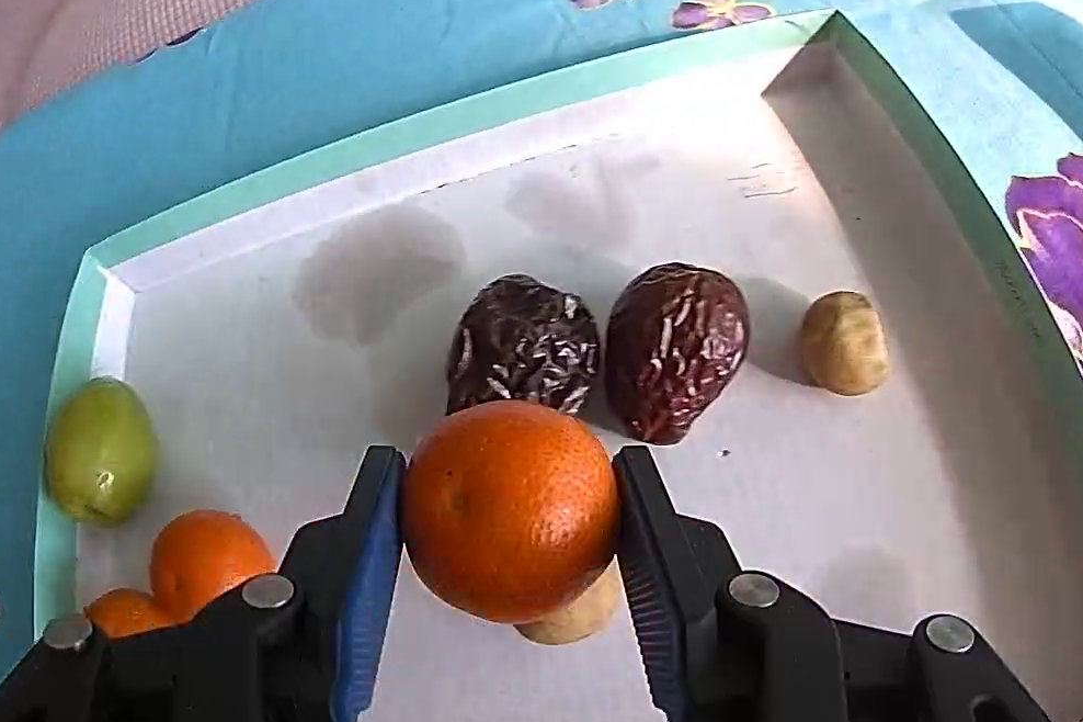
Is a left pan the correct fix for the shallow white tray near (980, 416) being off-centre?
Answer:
No
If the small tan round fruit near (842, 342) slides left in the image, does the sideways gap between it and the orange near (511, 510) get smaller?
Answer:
Yes
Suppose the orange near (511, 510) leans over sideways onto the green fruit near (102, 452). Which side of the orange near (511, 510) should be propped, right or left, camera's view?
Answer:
Left
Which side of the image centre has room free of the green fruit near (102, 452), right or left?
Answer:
Right
